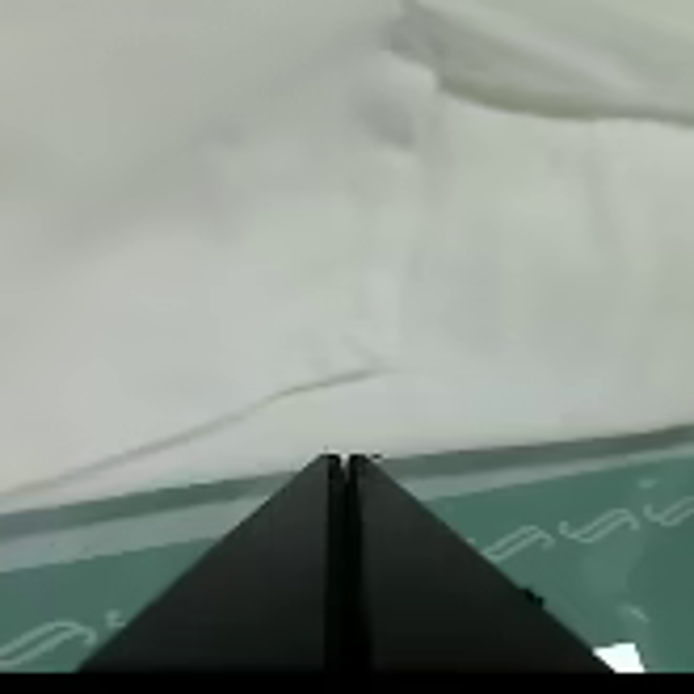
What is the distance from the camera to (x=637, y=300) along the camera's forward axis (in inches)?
12.34

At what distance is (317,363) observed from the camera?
266mm

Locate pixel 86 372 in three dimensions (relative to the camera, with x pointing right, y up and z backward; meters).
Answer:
(-0.061, -0.006, -0.238)

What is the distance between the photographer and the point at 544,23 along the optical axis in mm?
280

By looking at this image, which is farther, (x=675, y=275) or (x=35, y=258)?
(x=675, y=275)

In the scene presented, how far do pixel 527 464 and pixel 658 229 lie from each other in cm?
8.4

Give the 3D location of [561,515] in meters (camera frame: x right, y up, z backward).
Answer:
(0.067, -0.052, -0.314)

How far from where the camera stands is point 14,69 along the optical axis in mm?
221

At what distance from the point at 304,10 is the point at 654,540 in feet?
0.669

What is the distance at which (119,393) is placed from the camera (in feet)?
0.797

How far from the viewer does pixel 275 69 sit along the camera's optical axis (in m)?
0.248

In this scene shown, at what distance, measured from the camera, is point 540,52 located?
28.1 cm

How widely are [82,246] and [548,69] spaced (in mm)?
139

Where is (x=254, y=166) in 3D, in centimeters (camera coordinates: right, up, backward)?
(-2.3, 4.5, -24.9)

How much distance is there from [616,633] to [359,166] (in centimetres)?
18.0

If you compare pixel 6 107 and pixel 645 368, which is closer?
pixel 6 107

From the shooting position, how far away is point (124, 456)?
0.246 m

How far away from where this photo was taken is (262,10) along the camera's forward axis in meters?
0.244

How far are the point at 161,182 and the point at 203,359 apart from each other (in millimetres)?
44
